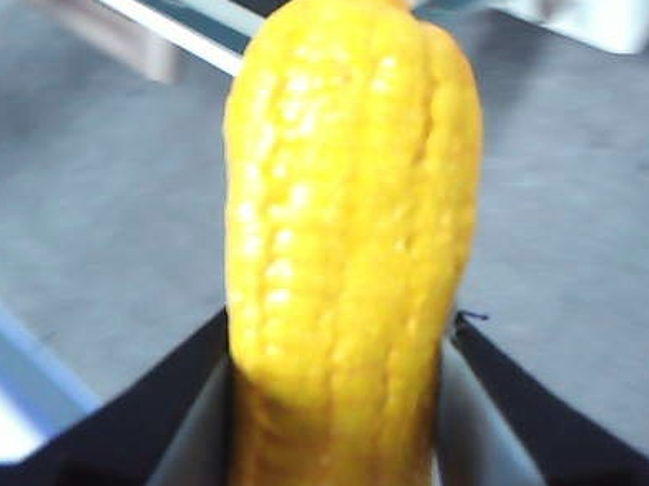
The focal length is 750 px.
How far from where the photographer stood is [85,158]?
46.0 centimetres

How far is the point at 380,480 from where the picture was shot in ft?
0.36

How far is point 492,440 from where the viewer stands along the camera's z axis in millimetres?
93

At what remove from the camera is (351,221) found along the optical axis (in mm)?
98

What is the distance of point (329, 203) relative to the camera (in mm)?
97

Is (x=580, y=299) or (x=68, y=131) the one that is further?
(x=68, y=131)

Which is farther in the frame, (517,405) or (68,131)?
(68,131)

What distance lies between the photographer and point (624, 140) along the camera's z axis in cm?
36.3

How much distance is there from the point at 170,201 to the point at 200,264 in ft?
0.15

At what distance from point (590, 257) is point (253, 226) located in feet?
0.93

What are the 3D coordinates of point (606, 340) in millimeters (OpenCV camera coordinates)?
(126, 43, 337)

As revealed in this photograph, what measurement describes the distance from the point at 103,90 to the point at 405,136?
41.4 centimetres

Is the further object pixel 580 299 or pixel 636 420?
pixel 580 299

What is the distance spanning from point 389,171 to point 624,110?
31.0 centimetres

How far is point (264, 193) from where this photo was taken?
99mm

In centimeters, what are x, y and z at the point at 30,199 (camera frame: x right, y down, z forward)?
(-18.0, -2.7, 46.2)

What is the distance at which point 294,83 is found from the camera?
0.316 feet

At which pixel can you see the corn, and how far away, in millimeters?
(351,282), 100 millimeters
